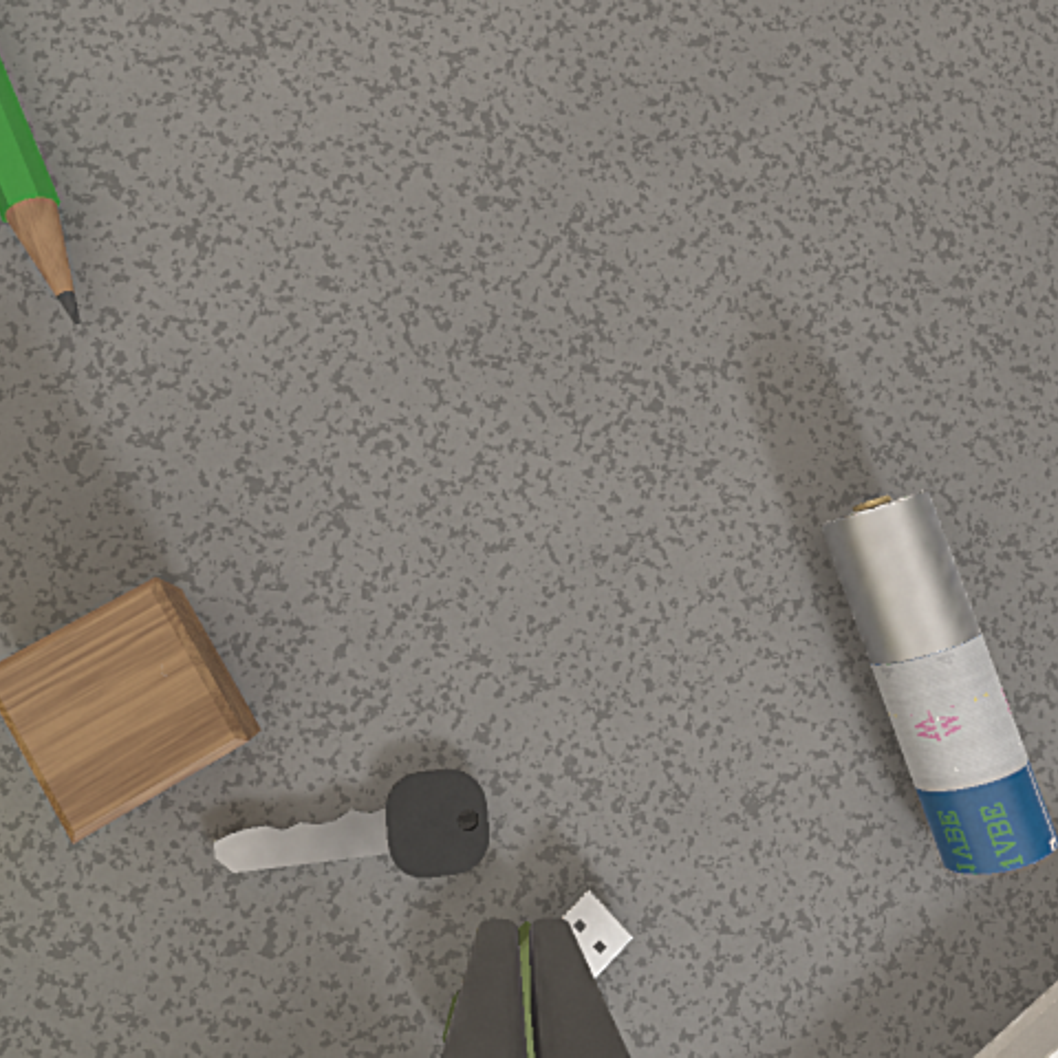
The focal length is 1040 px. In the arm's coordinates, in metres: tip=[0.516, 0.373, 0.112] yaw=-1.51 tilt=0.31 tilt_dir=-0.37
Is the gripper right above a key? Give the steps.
Key: pixel (391, 829)
Going straight down, the gripper lands at: (439, 826)
Offset right in the image ≈ -0.009 m
Offset up in the image ≈ 0.000 m
Image right, in the arm's axes = (cos(yaw), sin(yaw)) = (cos(-1.51), sin(-1.51)) = (0.061, -0.998)
Image up, in the arm's axes = (-sin(yaw), cos(yaw)) = (0.998, 0.061)
Move = offset right * image right + offset up * image up = -0.009 * (0.061, -0.998) + 0.000 * (0.998, 0.061) = (-0.001, 0.009) m
Goal = tip + move = (0.516, 0.373) + (-0.001, 0.009) = (0.515, 0.382) m
Length of the move = sqrt((-0.001)^2 + 0.009^2) = 0.009 m
Lined up (within 0.02 m)? 0.009 < 0.02, so yes
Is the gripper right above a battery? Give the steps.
Battery: pixel (940, 686)
Going straight down, the gripper lands at: (439, 826)
Offset right in the image ≈ 0.092 m
Offset up in the image ≈ 0.023 m
Image right, in the arm's axes = (cos(yaw), sin(yaw)) = (cos(-1.51), sin(-1.51)) = (0.061, -0.998)
Image up, in the arm's axes = (-sin(yaw), cos(yaw)) = (0.998, 0.061)
Move = offset right * image right + offset up * image up = 0.092 * (0.061, -0.998) + 0.023 * (0.998, 0.061) = (0.029, -0.090) m
Goal = tip + move = (0.516, 0.373) + (0.029, -0.090) = (0.545, 0.283) m
Length of the move = sqrt(0.029^2 + (-0.090)^2) = 0.095 m
Lined up (within 0.02 m)? 0.095 >= 0.02, so no
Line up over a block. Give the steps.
Block: pixel (120, 706)
Going straight down, the gripper lands at: (439, 826)
Offset right in the image ≈ -0.052 m
Offset up in the image ≈ 0.024 m
Image right, in the arm's axes = (cos(yaw), sin(yaw)) = (cos(-1.51), sin(-1.51)) = (0.061, -0.998)
Image up, in the arm's axes = (-sin(yaw), cos(yaw)) = (0.998, 0.061)
Move = offset right * image right + offset up * image up = -0.052 * (0.061, -0.998) + 0.024 * (0.998, 0.061) = (0.021, 0.053) m
Goal = tip + move = (0.516, 0.373) + (0.021, 0.053) = (0.537, 0.426) m
Length of the move = sqrt(0.021^2 + 0.053^2) = 0.057 m
Lined up to begin with (within 0.02 m)? 0.057 >= 0.02, so no
